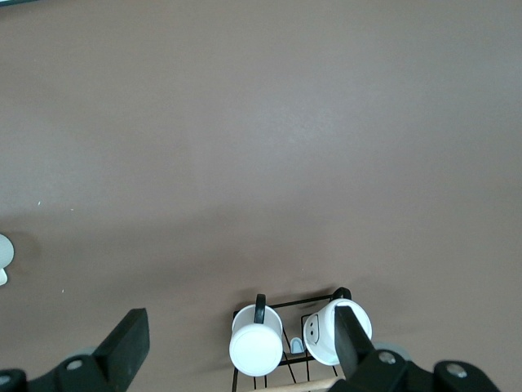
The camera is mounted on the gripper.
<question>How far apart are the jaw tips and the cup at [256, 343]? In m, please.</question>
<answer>0.396 meters</answer>
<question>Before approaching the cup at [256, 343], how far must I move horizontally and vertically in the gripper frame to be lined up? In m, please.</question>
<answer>0.003 meters to the right and 0.220 meters down</answer>
